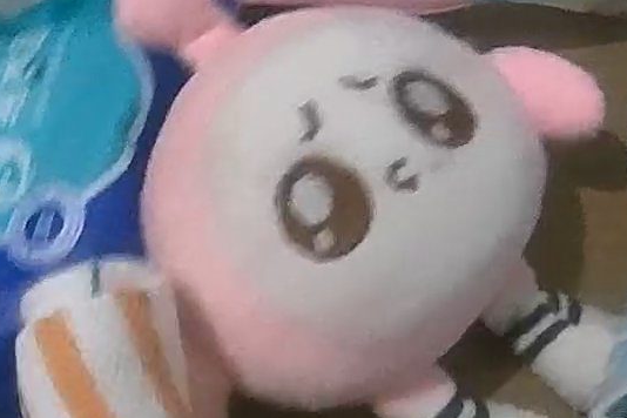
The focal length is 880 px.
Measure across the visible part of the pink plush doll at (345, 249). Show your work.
Real size ≈ 9.1 cm
Endpoints: (306, 409), (403, 14)
Apparent size = √((403 − 306)² + (409 − 14)²) = 407 px
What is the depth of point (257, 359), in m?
0.183
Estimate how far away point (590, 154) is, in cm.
23.9
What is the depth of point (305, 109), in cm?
17.5
